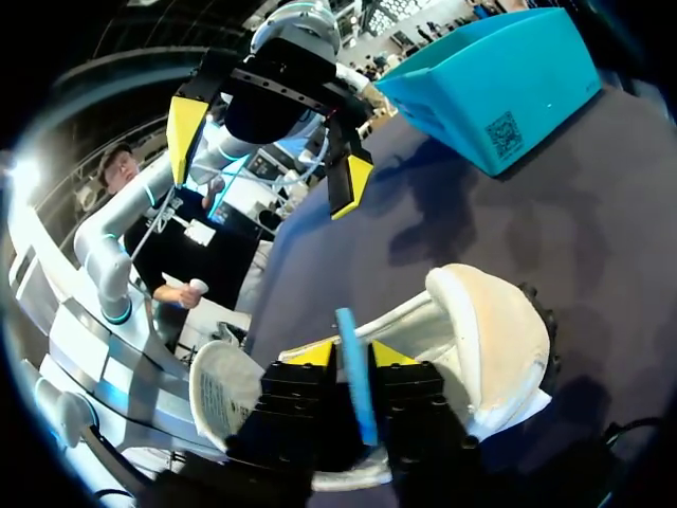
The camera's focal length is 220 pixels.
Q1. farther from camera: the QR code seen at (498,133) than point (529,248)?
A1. yes

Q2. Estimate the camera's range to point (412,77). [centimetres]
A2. 17.6 centimetres

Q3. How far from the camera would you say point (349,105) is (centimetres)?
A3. 14.3 centimetres

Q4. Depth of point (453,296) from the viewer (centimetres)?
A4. 6.3 centimetres

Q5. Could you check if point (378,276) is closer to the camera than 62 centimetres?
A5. yes

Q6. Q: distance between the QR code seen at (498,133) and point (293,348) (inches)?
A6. 16.1 inches

